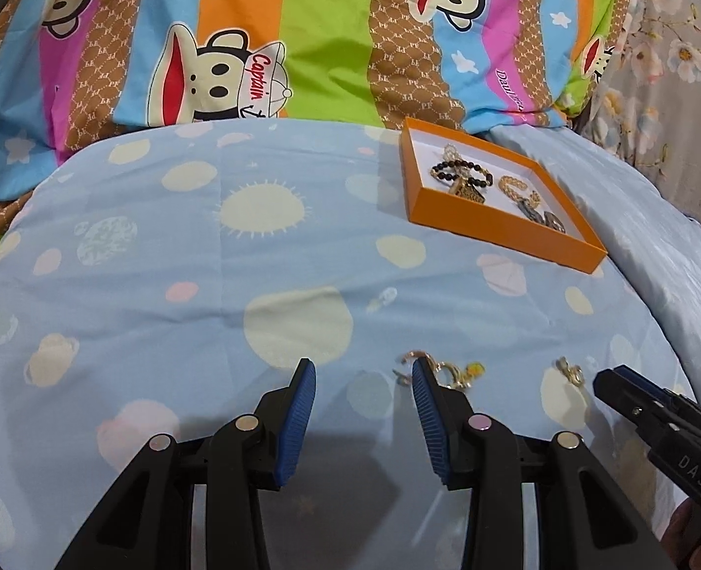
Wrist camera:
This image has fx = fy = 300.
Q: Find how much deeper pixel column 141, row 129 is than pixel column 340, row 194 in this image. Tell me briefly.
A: 7.8 cm farther.
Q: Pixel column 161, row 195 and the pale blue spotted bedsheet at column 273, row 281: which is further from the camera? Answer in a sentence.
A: Pixel column 161, row 195 is farther.
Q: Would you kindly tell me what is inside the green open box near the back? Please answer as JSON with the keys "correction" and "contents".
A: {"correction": "The open box is orange, not green", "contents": "jewellery, including a dark beaded bracelet"}
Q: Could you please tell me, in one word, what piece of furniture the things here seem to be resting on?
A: Bed
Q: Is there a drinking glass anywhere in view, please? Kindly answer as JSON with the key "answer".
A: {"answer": "no"}
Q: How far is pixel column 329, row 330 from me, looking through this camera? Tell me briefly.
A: 15.0 cm or so.
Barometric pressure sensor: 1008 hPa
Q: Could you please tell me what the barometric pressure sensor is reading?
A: It reads 1008 hPa.
